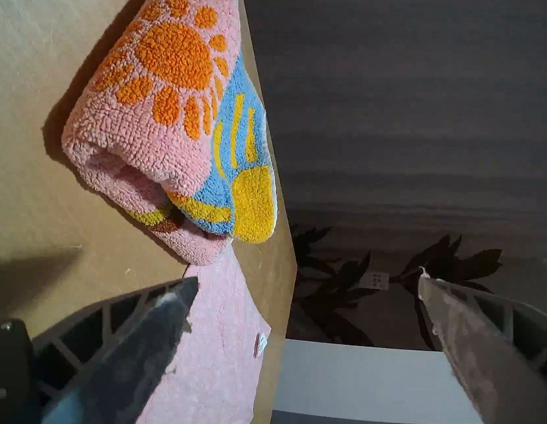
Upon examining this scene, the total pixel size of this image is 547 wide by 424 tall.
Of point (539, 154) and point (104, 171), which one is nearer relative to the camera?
point (104, 171)

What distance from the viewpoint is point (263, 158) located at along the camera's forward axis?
29.4 centimetres

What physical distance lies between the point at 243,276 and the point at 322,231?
3.487 feet

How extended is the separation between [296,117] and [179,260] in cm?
90.6

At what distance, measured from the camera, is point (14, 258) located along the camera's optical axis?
5.65 inches

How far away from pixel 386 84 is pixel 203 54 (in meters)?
0.91

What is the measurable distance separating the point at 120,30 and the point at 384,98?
37.13 inches

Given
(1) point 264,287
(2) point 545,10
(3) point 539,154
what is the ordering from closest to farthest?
1. (1) point 264,287
2. (2) point 545,10
3. (3) point 539,154

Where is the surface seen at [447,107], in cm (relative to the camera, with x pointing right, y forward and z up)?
(56.4, 95.5, 34.3)

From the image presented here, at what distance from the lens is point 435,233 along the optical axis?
1447 millimetres

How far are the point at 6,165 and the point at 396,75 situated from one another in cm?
100.4

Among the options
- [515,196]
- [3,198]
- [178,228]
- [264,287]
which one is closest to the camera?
[3,198]

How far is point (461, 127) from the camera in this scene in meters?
1.00

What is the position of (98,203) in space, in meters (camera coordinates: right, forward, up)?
(-0.106, 0.196, 0.005)

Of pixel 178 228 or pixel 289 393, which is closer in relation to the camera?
pixel 178 228

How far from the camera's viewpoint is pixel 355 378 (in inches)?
34.87

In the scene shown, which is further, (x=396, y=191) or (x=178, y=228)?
(x=396, y=191)

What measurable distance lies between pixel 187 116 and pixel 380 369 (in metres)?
0.95

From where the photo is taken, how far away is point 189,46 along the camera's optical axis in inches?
6.81

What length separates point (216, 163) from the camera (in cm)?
22.0

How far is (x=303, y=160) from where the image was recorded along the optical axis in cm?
124.6

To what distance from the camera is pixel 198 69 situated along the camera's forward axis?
17.6cm

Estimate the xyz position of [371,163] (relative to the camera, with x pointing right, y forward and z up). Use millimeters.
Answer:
(372, 1192, 187)
